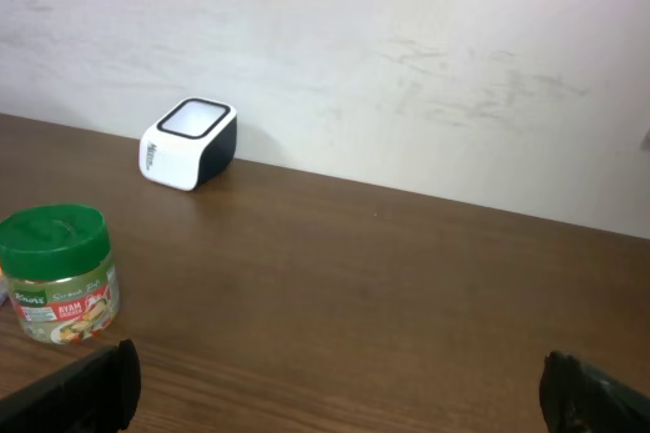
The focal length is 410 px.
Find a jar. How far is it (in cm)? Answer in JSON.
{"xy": [51, 237], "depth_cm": 26.7}
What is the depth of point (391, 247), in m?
0.48
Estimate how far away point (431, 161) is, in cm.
60.4
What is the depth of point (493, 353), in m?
0.35
